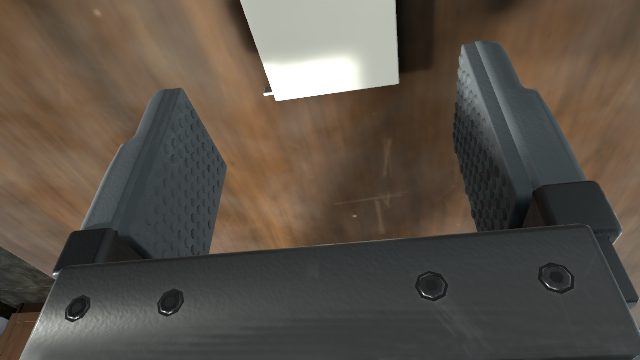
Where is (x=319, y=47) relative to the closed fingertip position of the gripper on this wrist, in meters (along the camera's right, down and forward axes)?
(-0.002, -0.035, 0.041)

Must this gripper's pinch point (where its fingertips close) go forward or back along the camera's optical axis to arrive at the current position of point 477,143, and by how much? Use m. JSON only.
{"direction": "back", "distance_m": 0.027}

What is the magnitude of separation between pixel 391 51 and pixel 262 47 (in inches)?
2.17

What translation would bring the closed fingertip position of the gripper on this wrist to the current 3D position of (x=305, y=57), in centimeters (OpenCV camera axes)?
(-0.8, -3.2, 4.5)

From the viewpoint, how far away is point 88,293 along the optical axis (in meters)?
0.073

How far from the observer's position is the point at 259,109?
0.213 meters

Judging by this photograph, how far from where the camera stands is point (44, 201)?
283mm

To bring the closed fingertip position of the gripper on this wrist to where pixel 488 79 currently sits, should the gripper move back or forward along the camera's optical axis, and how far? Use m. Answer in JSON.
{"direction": "back", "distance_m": 0.032}

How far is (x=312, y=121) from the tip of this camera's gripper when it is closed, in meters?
0.090

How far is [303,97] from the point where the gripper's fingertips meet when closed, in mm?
80

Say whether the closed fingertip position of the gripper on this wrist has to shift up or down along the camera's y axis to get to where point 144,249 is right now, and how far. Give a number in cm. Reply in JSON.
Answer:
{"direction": "down", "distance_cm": 3.8}

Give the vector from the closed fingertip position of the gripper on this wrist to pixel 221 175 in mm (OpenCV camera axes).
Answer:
(-37, 20, 14)

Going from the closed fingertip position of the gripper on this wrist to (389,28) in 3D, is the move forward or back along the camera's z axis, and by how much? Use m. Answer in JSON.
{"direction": "forward", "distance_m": 0.034}

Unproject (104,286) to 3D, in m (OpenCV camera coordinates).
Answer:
(-0.039, 0.019, 0.073)

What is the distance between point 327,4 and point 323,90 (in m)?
0.042

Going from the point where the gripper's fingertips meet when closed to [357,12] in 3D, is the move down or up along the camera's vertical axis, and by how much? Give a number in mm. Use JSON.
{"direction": "up", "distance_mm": 45}

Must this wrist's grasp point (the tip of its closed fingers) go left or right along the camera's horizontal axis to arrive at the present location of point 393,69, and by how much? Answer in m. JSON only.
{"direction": "right", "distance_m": 0.031}

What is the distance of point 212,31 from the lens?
178 mm

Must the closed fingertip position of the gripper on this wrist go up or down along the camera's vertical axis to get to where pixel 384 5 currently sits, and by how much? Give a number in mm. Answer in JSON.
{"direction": "up", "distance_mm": 47}
